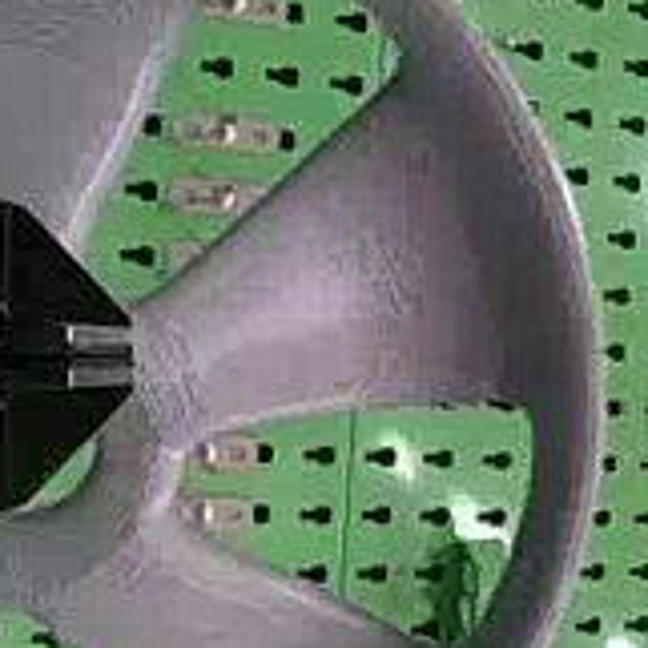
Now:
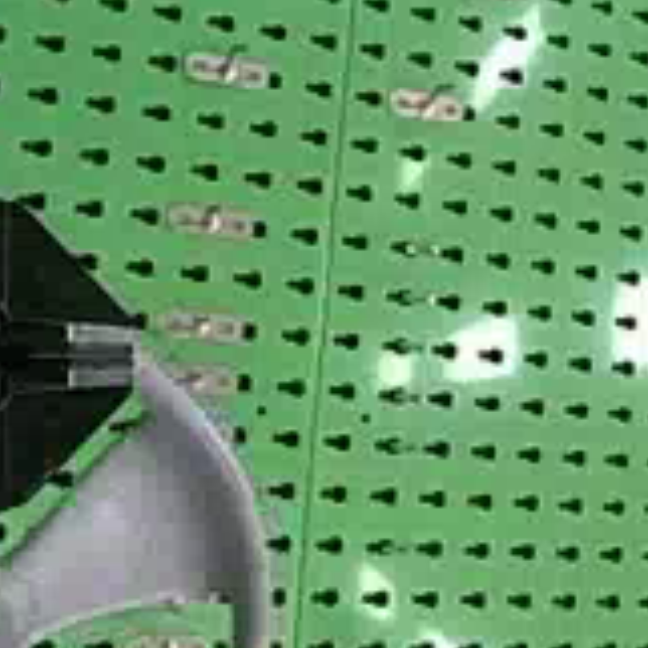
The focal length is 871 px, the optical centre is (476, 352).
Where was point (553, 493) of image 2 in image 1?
[642, 340]
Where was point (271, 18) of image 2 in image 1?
out of view
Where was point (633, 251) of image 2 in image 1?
out of view
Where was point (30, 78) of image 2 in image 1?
out of view
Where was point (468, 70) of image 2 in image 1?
out of view
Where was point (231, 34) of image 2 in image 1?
out of view
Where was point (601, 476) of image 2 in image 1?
out of view
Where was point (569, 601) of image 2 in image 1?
out of view
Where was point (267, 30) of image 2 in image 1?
out of view
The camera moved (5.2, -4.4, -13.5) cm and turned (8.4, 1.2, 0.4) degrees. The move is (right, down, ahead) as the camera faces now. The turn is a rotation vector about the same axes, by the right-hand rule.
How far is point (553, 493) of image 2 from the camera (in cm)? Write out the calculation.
In image 1: (642, 340)
Lens distortion: small
Corrected for the turn = (642, 340) rotated by (-8.4, -1.2, -0.4) degrees = (625, 467)
Parallax in x = 625 - 553 = 72 px
Pixels from centre = 625 - 476 = 149 px
Depth = (focal length · move right - pixels from centre · move ahead) / parallax = (871 · 5.2 - 149 · (-13.5)) / 72 = (4529.2 - (-2011.5)) / 72 = 6540.7 / 72 = 90.8 cm
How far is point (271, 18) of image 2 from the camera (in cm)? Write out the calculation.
In image 1: out of view, so can't triangulate
Depth by eye ≈ 85.5 cm
